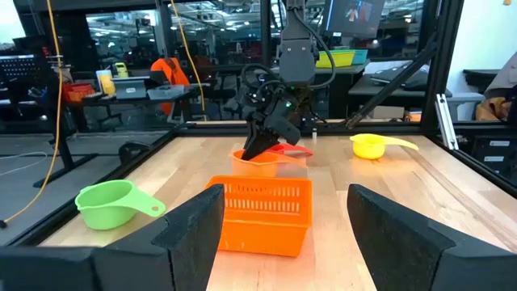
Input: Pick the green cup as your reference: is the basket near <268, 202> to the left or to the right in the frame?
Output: Right.
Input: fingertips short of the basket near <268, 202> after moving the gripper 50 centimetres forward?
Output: No.
